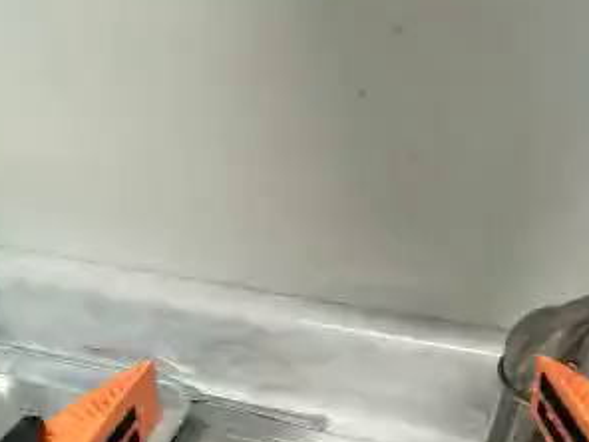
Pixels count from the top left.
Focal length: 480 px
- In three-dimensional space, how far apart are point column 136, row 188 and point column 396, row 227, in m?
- 0.205 m
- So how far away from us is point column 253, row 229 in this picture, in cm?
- 37.0 cm
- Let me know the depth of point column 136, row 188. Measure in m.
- 0.387 m
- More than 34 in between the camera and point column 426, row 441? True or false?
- false
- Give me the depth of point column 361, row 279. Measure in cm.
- 35.9 cm
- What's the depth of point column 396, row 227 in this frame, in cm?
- 32.8 cm
